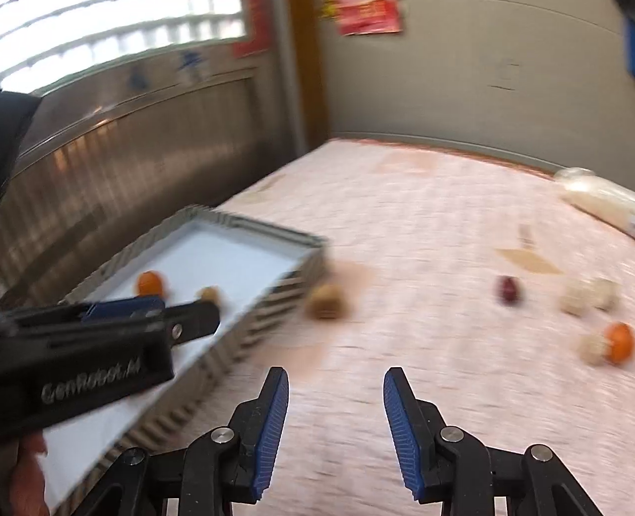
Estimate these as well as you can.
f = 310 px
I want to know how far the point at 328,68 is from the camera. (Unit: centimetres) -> 73.7cm
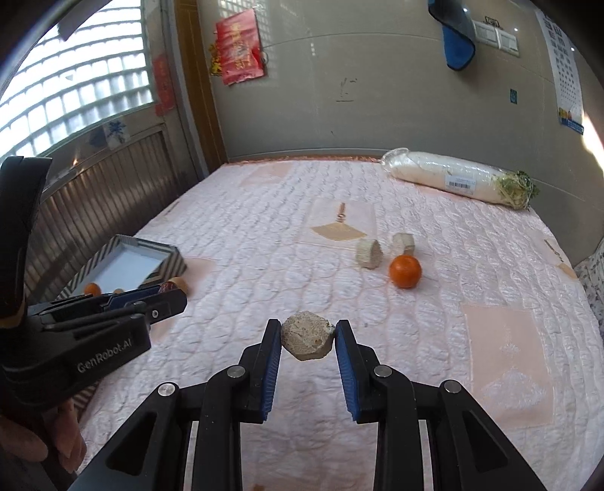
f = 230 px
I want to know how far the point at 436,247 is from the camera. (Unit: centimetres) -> 26.2cm
